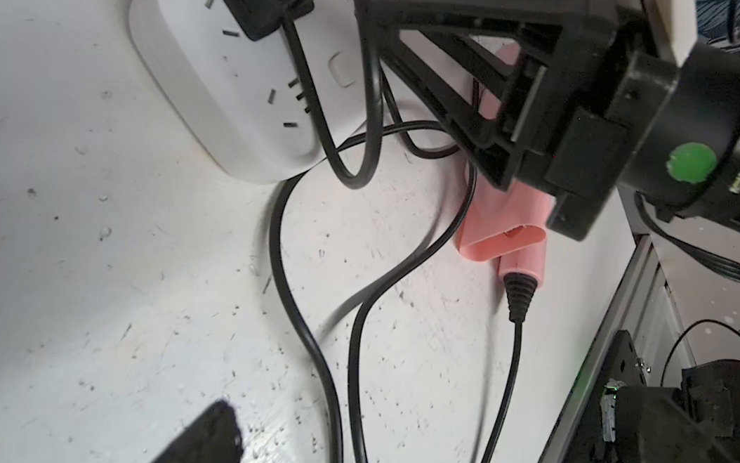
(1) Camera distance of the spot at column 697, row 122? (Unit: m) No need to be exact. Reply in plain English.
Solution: The range from the camera to the spot at column 697, row 122 is 0.14 m.
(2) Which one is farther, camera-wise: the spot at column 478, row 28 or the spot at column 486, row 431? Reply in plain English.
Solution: Between the spot at column 478, row 28 and the spot at column 486, row 431, the object deeper in the scene is the spot at column 486, row 431.
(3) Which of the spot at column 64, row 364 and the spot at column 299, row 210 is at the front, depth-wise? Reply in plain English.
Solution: Weighing the spot at column 64, row 364 against the spot at column 299, row 210 for camera distance, the nearer is the spot at column 64, row 364.
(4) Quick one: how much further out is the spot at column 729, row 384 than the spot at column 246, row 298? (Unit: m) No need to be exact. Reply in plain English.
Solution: The difference in camera distance, the spot at column 729, row 384 minus the spot at column 246, row 298, is 0.13 m.
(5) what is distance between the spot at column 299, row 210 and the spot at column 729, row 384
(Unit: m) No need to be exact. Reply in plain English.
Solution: The spot at column 299, row 210 and the spot at column 729, row 384 are 0.35 m apart.
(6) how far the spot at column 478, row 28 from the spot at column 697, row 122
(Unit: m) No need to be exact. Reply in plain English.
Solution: The distance from the spot at column 478, row 28 to the spot at column 697, row 122 is 0.08 m.
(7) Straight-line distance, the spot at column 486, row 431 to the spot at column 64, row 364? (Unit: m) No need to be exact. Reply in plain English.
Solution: The distance separating the spot at column 486, row 431 and the spot at column 64, row 364 is roughly 0.24 m.
